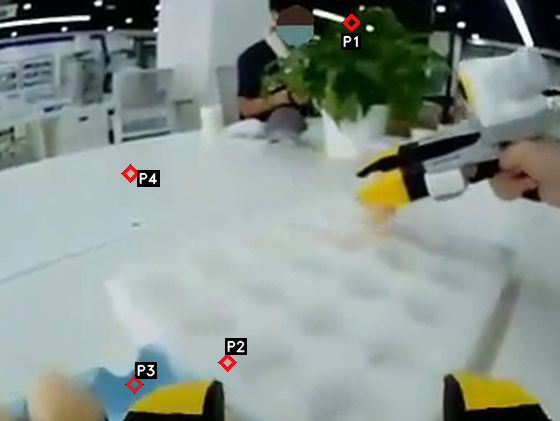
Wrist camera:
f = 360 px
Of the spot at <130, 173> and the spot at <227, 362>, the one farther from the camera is the spot at <130, 173>.
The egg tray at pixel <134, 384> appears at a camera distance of 0.167 meters.
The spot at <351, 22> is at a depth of 0.642 meters.
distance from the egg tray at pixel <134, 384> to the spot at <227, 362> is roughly 0.054 meters
